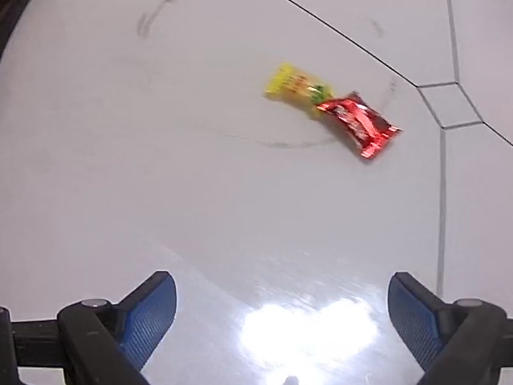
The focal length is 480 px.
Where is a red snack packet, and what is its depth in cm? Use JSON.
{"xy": [371, 131], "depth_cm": 33.3}
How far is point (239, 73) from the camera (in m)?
0.36
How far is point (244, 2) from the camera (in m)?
0.42
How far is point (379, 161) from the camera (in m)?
0.34
